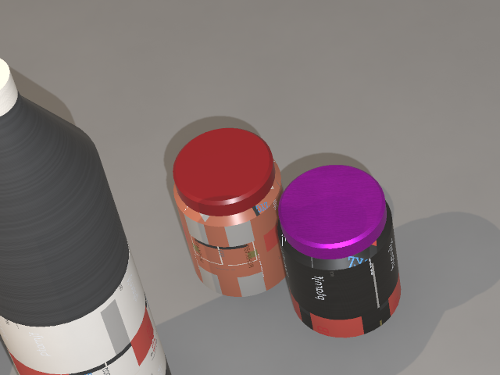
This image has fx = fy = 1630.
### What distance separates the jar at (x=230, y=210) from the camera?
About 1.020 metres from the camera.

### How far is the spot at (x=471, y=144) from where the picture was taken?
1.148 metres, roughly.

### For this image, determine the depth of the spot at (x=7, y=102).
Depth: 0.816 metres.

### how far away is the spot at (x=380, y=180) from the camera in this shot
Approximately 1.139 metres.

### How far from the jar at (x=230, y=210) is the spot at (x=317, y=240)?
roughly 0.064 metres

